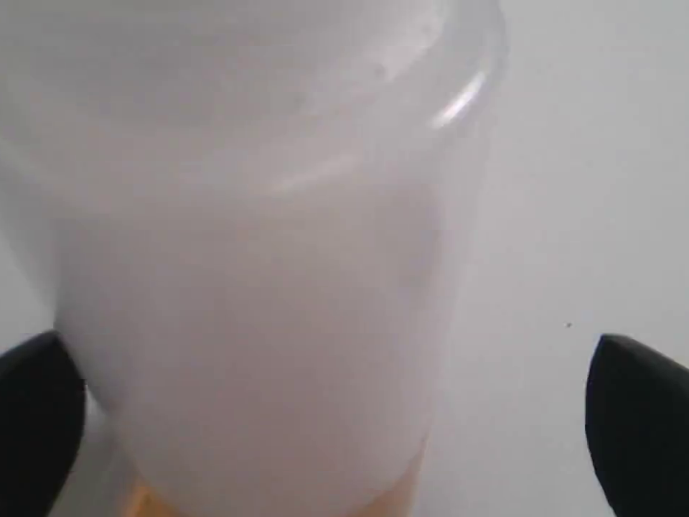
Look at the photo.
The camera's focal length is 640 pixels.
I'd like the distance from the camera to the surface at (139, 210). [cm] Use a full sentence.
The z-distance from the camera to the surface at (139, 210) is 24.3 cm.
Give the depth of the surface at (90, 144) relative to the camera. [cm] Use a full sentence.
From the lens, the surface at (90, 144) is about 25.6 cm away.
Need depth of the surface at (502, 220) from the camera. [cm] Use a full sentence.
In this image, the depth of the surface at (502, 220) is roughly 24.6 cm.
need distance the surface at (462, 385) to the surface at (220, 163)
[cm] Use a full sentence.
The actual distance between the surface at (462, 385) and the surface at (220, 163) is close to 12.5 cm.
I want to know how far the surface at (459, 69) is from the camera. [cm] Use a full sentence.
The distance between the lens and the surface at (459, 69) is 30.4 cm.
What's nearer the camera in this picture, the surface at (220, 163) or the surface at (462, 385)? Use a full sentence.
Looking at the surface at (220, 163) and the surface at (462, 385), the camera sits closer to the surface at (462, 385).
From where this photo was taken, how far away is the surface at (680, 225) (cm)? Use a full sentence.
The estimated depth of the surface at (680, 225) from the camera is 24.5 cm.
